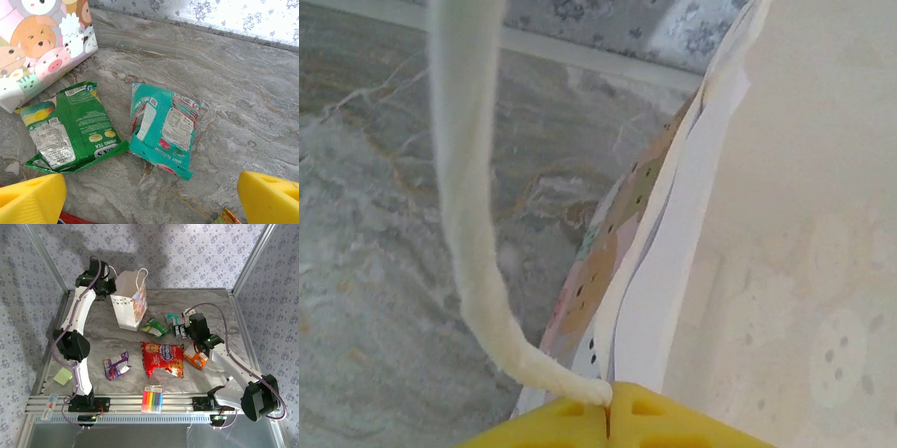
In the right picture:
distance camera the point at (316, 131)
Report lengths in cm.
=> Maybe 32.3 centimeters.
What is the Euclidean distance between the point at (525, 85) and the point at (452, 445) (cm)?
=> That's roughly 26.9 centimeters.
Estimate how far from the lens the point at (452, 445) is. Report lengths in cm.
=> The camera is 30.7 centimeters from the point at (452, 445).
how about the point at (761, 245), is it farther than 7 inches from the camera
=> Yes.
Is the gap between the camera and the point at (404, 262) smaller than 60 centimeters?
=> Yes.
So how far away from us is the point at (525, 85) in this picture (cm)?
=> 37.5 centimeters, roughly.
